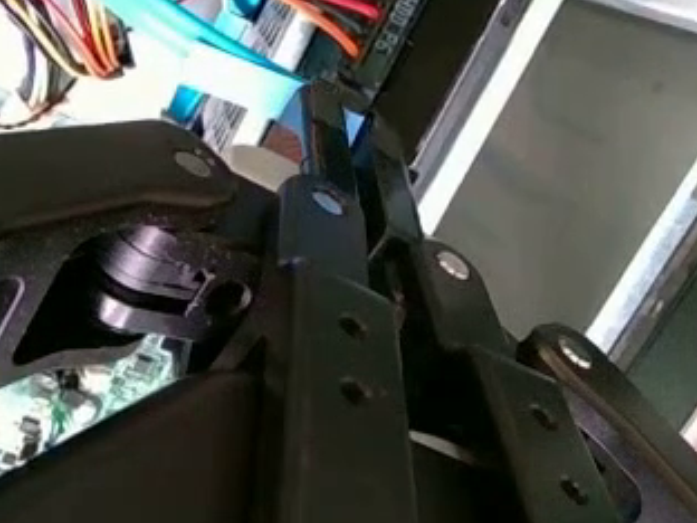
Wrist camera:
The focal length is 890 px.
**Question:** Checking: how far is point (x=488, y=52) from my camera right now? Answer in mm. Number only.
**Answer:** 169

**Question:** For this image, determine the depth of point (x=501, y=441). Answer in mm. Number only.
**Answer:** 91

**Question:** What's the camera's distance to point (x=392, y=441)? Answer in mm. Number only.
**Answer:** 82

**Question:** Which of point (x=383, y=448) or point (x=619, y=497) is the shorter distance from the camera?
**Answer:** point (x=383, y=448)

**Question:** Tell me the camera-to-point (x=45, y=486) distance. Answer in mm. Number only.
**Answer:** 68

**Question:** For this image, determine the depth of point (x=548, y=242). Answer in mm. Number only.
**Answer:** 252

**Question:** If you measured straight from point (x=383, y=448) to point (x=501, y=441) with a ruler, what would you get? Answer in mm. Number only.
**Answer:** 16

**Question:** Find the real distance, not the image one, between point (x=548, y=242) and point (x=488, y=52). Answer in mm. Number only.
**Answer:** 95

